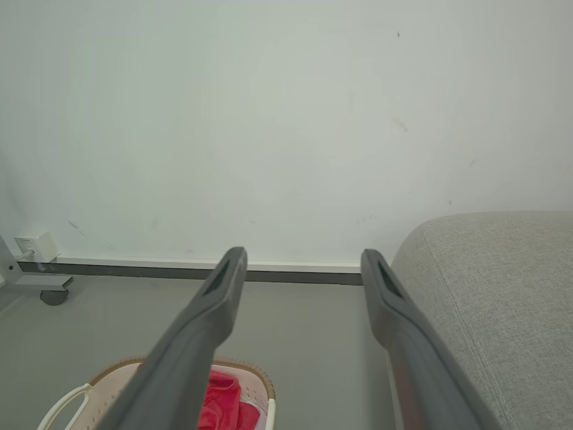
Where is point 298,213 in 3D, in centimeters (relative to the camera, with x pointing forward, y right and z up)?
(73.5, 3.0, 0.4)

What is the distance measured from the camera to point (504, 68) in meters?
0.523

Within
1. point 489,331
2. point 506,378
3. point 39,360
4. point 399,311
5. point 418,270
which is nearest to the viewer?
point 399,311

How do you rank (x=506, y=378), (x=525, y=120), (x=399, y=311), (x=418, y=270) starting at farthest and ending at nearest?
(x=525, y=120)
(x=418, y=270)
(x=506, y=378)
(x=399, y=311)

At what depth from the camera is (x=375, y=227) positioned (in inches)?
28.09

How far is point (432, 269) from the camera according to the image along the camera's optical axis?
1.150 feet

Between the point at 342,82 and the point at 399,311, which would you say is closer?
the point at 399,311

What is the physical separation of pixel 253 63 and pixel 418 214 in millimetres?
488

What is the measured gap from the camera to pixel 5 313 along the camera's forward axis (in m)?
0.822

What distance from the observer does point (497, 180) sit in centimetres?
61.0

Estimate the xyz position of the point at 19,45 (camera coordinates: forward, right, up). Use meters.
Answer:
(0.674, -0.590, 0.375)

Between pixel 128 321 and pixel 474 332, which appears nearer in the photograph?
pixel 474 332

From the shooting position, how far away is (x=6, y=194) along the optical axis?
875 millimetres

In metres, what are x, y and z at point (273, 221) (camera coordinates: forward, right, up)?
(0.757, -0.034, -0.016)

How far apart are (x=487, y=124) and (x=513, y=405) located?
0.553m

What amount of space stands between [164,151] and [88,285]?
51.6 centimetres

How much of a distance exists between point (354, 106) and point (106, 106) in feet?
1.827

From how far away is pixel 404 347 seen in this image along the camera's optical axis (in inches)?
2.60

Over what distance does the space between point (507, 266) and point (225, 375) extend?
41.7 cm

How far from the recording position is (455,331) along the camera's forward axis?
0.266 m

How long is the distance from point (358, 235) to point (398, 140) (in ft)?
0.807

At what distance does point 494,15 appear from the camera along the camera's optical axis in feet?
1.617

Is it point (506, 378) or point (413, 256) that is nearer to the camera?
point (506, 378)
